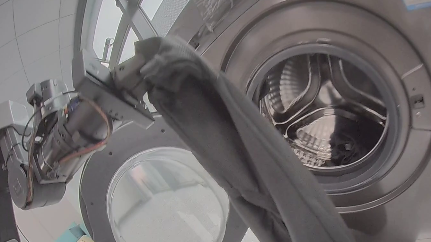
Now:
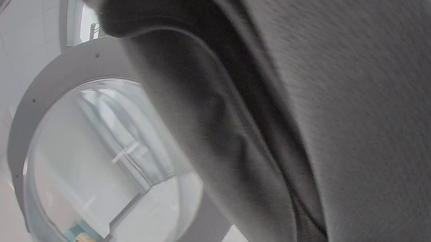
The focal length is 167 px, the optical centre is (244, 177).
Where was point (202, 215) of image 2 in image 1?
[227, 232]
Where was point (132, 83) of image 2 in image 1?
[189, 153]
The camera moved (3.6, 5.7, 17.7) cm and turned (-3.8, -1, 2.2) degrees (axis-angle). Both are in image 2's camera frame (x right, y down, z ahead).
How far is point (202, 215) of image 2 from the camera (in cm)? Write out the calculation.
Match in image 1: (227, 232)
Lens distortion: small
With the camera's turn undone = (227, 232) rotated by (3.8, 1, -2.2) degrees = (232, 220)
Parallax in x = 232 - 202 = 30 px
Pixels from centre = 232 - 244 = -12 px
Depth = (focal length * move right - pixels from centre * move ahead) / parallax = (167 * 3.6 - (-12) * 17.7) / 30 = (601.2 - (-212.4)) / 30 = 813.6 / 30 = 27.1 cm
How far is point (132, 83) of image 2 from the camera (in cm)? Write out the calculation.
Match in image 1: (189, 153)
Lens distortion: too large to triangulate
Depth by eye ≈ 18.6 cm
